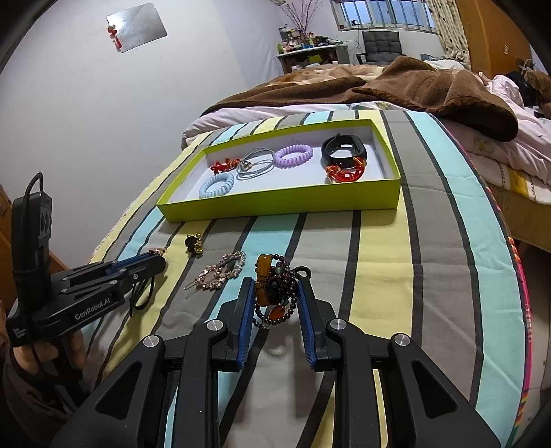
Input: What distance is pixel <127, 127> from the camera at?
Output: Roughly 96.6 centimetres.
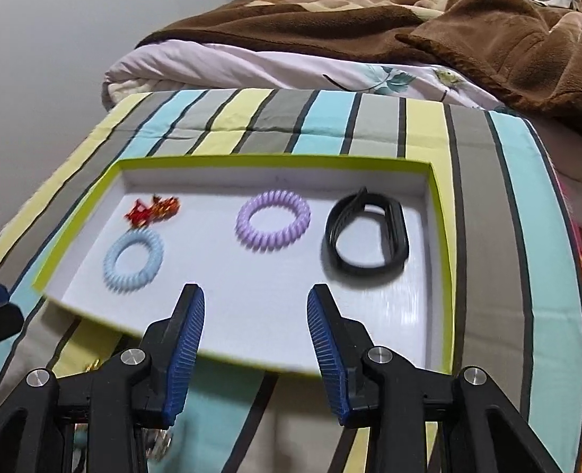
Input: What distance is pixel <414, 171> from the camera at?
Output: Roughly 22.5 centimetres.
